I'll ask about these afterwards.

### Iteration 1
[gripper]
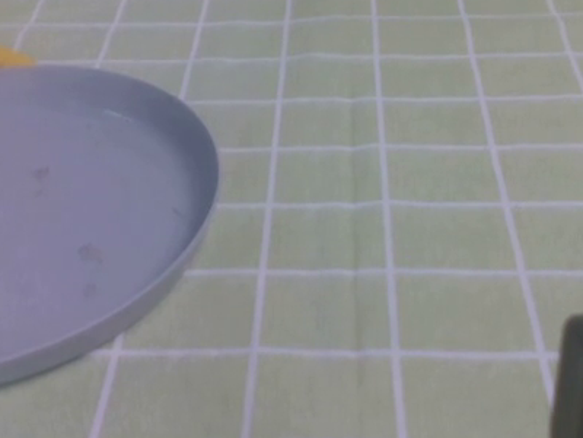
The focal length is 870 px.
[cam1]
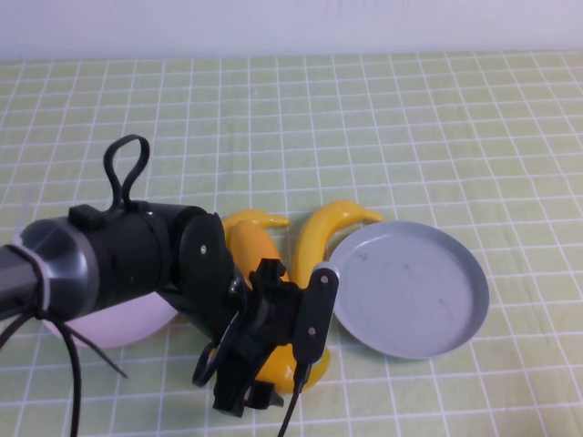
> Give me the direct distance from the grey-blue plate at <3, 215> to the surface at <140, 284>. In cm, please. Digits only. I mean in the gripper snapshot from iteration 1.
7.5

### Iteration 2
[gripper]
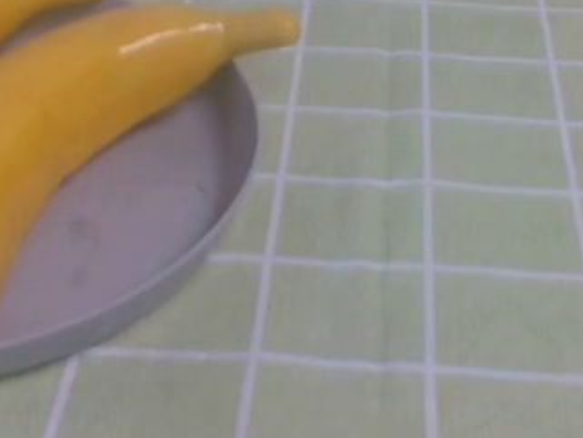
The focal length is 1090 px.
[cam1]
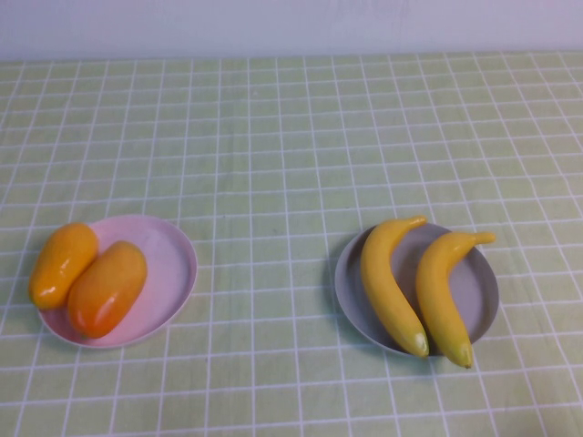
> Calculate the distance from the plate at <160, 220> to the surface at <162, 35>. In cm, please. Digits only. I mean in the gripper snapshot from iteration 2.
6.5
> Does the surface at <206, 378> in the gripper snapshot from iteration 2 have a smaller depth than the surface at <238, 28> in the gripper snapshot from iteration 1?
Yes
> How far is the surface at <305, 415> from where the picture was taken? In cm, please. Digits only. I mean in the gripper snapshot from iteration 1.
28.5
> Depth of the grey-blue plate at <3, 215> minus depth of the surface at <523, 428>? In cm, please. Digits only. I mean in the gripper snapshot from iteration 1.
7.9
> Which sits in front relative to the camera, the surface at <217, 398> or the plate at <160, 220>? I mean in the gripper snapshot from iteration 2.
surface at <217, 398>
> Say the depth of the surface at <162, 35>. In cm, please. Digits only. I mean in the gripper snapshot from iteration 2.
36.2
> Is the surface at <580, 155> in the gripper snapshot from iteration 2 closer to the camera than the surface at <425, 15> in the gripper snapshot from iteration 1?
Yes
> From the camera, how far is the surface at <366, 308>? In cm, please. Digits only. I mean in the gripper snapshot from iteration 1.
32.1
